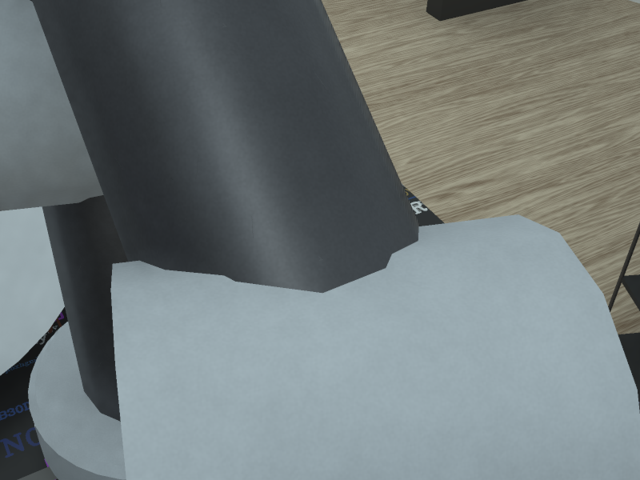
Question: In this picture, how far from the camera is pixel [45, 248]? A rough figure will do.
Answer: 493 millimeters

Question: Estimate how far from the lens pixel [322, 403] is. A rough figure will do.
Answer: 155 millimeters

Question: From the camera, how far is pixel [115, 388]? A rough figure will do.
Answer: 359 millimeters

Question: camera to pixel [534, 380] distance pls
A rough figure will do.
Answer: 163 millimeters

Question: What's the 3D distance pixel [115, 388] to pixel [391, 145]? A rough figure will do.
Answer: 1909 millimeters

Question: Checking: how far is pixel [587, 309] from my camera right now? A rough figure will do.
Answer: 171 millimeters

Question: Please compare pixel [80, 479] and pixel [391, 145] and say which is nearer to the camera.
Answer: Pixel [80, 479]

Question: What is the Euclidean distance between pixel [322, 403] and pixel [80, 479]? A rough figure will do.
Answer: 249 millimeters

